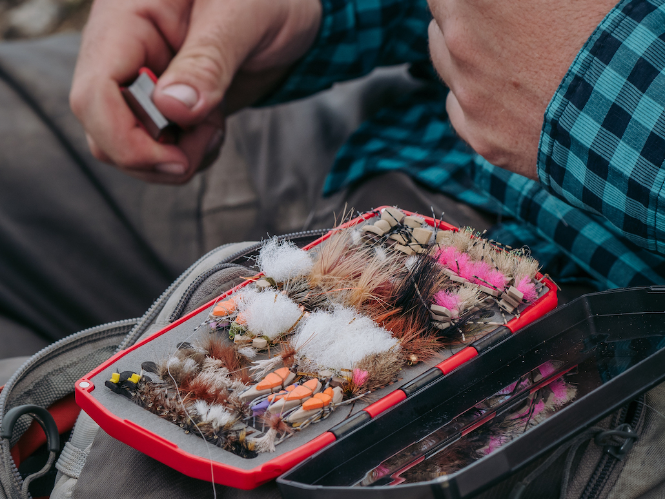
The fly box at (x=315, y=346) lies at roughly 26.2 cm from the camera.
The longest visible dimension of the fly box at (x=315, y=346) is 17.0 cm.
